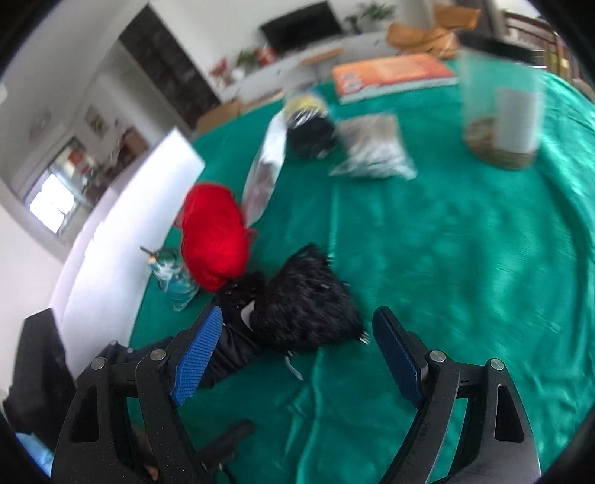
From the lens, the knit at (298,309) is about 0.131 meters away.
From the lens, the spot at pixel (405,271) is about 0.145 meters away.
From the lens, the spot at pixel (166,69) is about 2.125 meters away.
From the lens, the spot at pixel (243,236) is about 0.205 meters away.
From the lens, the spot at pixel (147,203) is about 0.299 meters away.
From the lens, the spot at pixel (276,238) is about 0.219 meters away.
